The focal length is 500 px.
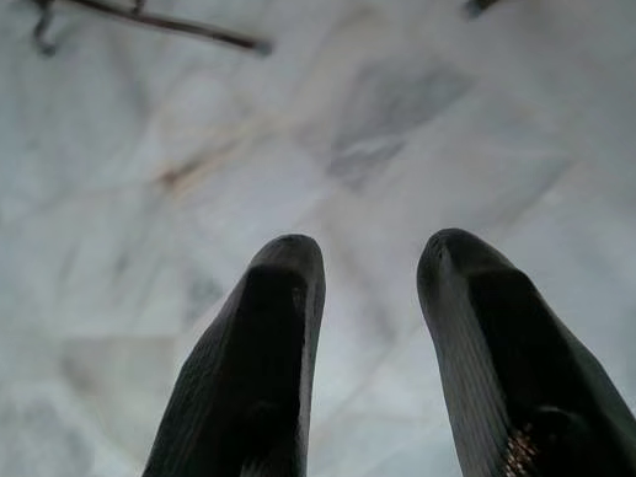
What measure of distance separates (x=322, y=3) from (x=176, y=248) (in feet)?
1.77

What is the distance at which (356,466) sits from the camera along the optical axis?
2.666 ft

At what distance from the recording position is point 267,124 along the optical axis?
0.91 m

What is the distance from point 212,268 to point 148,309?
7.39 inches

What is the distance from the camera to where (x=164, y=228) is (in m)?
1.02

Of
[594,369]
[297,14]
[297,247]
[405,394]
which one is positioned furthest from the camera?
[297,14]

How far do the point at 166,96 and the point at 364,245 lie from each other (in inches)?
20.97

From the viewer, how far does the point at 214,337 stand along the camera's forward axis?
0.07 m

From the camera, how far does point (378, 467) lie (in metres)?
0.79

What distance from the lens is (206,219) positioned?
3.178ft

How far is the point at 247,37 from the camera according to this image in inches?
36.73

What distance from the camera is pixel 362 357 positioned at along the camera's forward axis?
81.3cm

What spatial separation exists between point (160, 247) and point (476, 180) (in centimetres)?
63.1

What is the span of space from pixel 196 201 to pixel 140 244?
0.17 meters

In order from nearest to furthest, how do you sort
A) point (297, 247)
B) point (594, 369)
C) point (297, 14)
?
point (594, 369)
point (297, 247)
point (297, 14)

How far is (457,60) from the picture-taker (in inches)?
31.36

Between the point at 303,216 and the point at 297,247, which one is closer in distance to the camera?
the point at 297,247

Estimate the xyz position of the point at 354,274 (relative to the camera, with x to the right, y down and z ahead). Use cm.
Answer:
(6.1, 5.9, 82.7)

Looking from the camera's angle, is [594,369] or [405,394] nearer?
[594,369]

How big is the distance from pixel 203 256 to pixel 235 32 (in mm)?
433

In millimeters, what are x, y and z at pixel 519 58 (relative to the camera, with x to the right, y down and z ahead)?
(325, -291, 783)

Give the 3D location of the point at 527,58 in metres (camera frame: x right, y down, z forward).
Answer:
(0.337, -0.290, 0.782)
